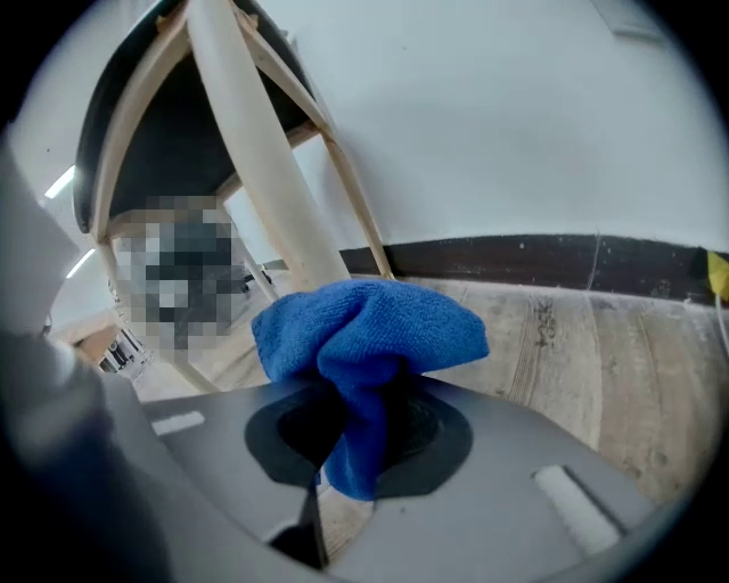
Find the distance between the cloth @ (370, 336) and point (419, 333).
a: 0.083 metres
b: 0.043 metres
c: 0.022 metres
c

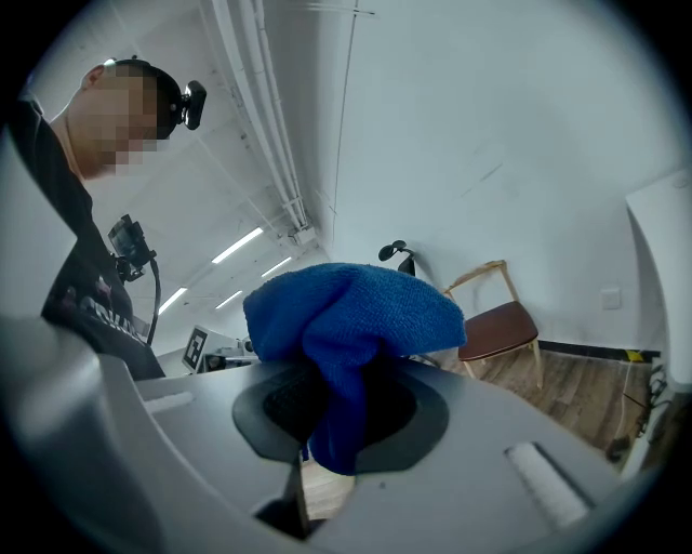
Find the distance between point (468, 242) and the cloth @ (351, 319).
a: 2.248 metres
b: 1.087 metres
b

